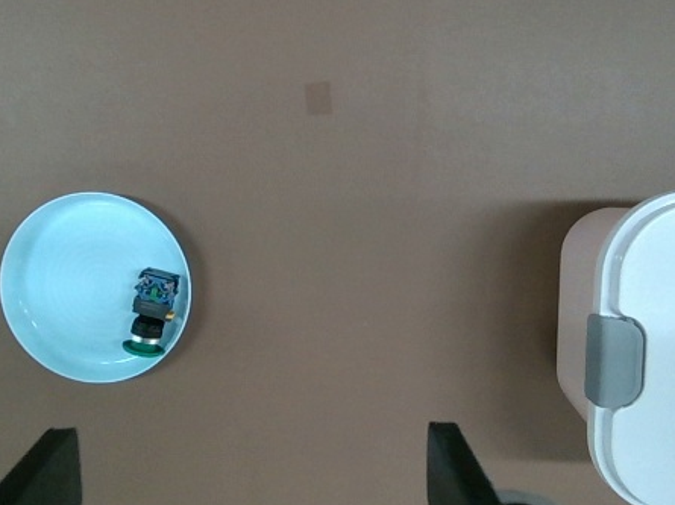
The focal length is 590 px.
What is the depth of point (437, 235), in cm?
55.6
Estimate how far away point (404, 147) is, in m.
0.549
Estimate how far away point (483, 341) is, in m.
0.564
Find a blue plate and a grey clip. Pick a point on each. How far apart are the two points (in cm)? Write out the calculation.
Blue plate: at (75, 258), depth ≈ 57.0 cm
Grey clip: at (615, 338), depth ≈ 40.6 cm
Gap in the image plane ≈ 43.9 cm
Depth gap = 57.0 - 40.6 = 16.4 cm
Distance = √(gap in the image plane² + depth gap²) = √(43.9² + 16.4²) = 46.9 cm
